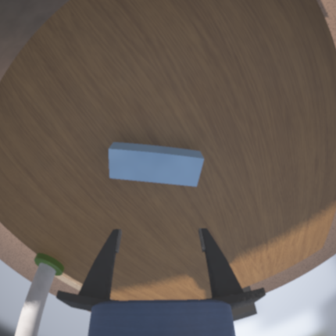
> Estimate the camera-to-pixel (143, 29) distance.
13.3cm
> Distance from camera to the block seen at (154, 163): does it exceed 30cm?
no
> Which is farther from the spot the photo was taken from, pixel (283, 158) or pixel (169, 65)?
pixel (283, 158)
